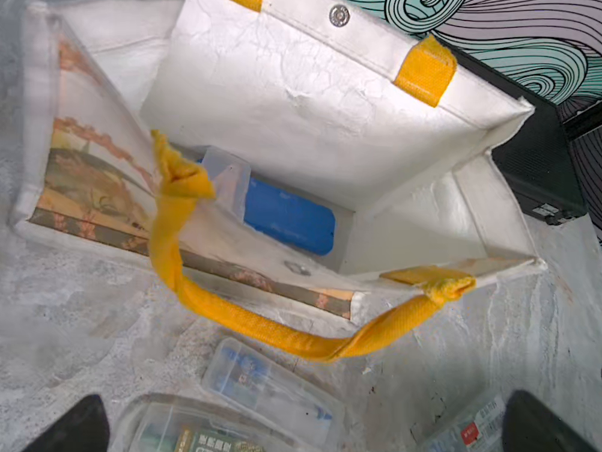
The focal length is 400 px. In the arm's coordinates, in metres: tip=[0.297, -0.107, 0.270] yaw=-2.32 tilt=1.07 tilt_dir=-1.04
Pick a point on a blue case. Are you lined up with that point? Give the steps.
Blue case: pixel (291, 219)
Spot straight below the gripper: (141, 423)
Error right in the picture ≈ 0.107 m
Error up in the picture ≈ 0.165 m
Picture right, in the arm's axes = (cos(yaw), sin(yaw)) = (cos(-2.32), sin(-2.32)) = (-0.681, -0.732)
Picture up, in the arm's axes = (-sin(yaw), cos(yaw)) = (0.732, -0.681)
Move = error right · picture right + error up · picture up = 0.107 · (-0.681, -0.732) + 0.165 · (0.732, -0.681) = (0.048, -0.191) m
New position = tip + move = (0.297, -0.107) + (0.048, -0.191) = (0.345, -0.298) m
Distance to move = √(0.048² + (-0.191)²) = 0.197 m
Lined up (within 0.02 m)? 0.197 ≥ 0.02, so no
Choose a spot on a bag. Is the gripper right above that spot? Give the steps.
Bag: pixel (199, 43)
Spot straight below the gripper: (141, 423)
Error right in the picture ≈ -0.025 m (measured in the arm's xy plane; from this camera angle, the point appears right of the landing spot)
Error up in the picture ≈ 0.200 m
Picture right, in the arm's axes = (cos(yaw), sin(yaw)) = (cos(-2.32), sin(-2.32)) = (-0.681, -0.732)
Picture up, in the arm's axes = (-sin(yaw), cos(yaw)) = (0.732, -0.681)
Move = error right · picture right + error up · picture up = -0.025 · (-0.681, -0.732) + 0.200 · (0.732, -0.681) = (0.163, -0.118) m
New position = tip + move = (0.297, -0.107) + (0.163, -0.118) = (0.460, -0.225) m
Distance to move = √(0.163² + (-0.118)²) = 0.201 m
Lined up (within 0.02 m)? 0.201 ≥ 0.02, so no
